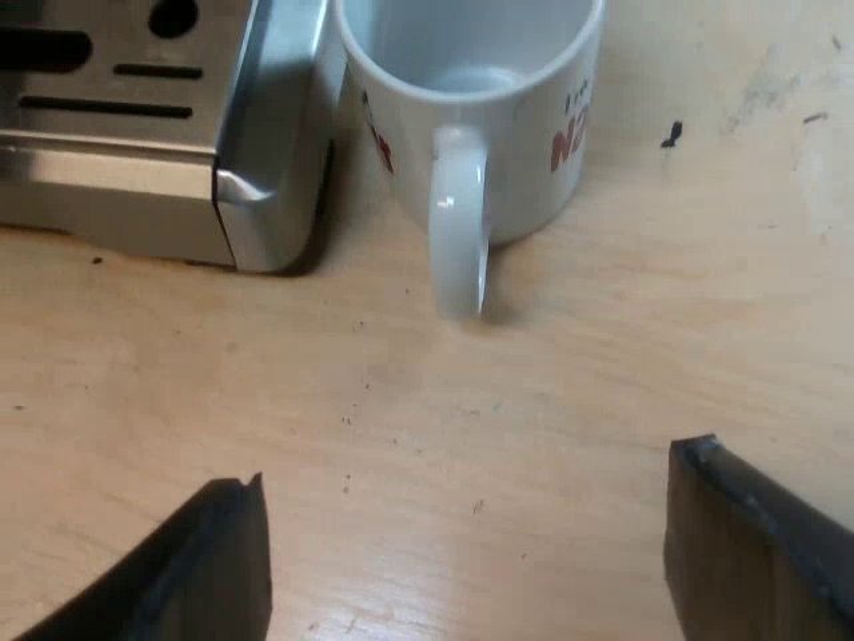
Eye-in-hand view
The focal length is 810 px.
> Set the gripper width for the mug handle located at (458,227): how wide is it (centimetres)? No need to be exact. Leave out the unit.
2
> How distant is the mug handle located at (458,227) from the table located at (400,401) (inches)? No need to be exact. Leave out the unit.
4
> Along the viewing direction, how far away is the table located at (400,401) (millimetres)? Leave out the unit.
307
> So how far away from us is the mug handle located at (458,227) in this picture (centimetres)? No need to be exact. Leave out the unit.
24
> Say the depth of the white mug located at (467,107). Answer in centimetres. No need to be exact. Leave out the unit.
23
